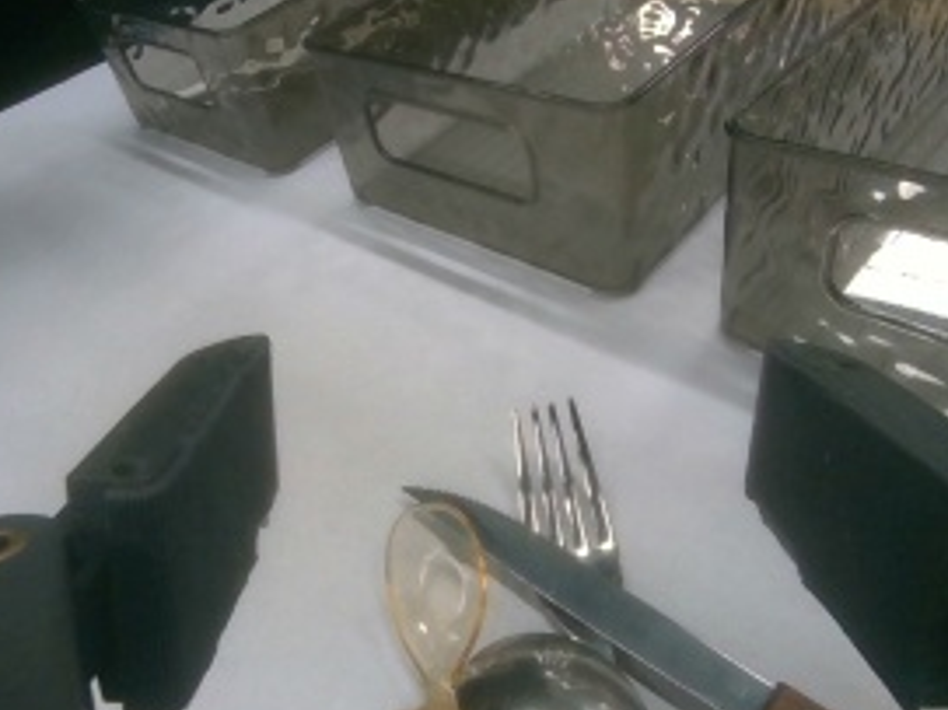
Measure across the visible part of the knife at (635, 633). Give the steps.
Real span ≈ 1.5 cm
Edge pixels: (619, 660), (652, 606)
Span in pixels = √((652 - 619)² + (660 - 606)²) = 63 px
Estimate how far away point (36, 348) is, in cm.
31.9
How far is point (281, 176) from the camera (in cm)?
38.9
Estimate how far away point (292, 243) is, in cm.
34.2
